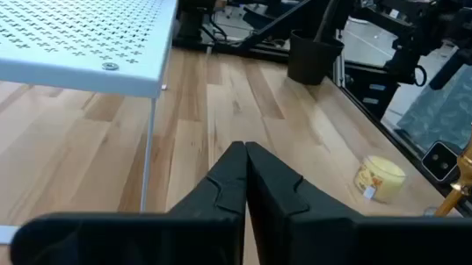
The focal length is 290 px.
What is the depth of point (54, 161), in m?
0.31
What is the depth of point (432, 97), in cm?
173.6
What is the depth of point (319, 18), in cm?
68.5
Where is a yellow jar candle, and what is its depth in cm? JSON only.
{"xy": [381, 177], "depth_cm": 33.6}
